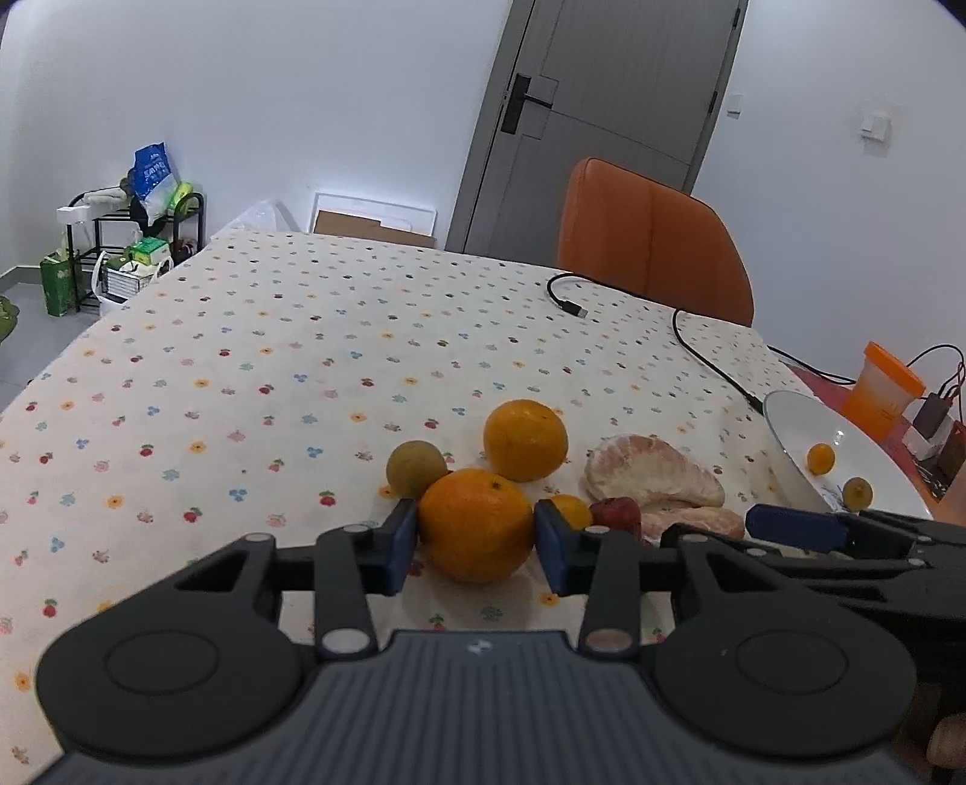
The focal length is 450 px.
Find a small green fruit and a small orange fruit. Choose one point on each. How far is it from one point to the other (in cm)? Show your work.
Small green fruit: at (417, 464), depth ~ 17.2 cm
Small orange fruit: at (524, 439), depth ~ 19.6 cm
Difference across the image ~ 4.4 cm
Depth difference = 19.6 - 17.2 = 2.4 cm
Straight-line distance = sqrt(difference across the image**2 + depth difference**2) = sqrt(4.4**2 + 2.4**2) = 5.0 cm
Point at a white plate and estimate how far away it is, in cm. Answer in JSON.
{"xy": [800, 421], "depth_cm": 31.1}
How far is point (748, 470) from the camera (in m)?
0.270
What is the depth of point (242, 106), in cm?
122.2
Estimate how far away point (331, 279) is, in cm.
35.2
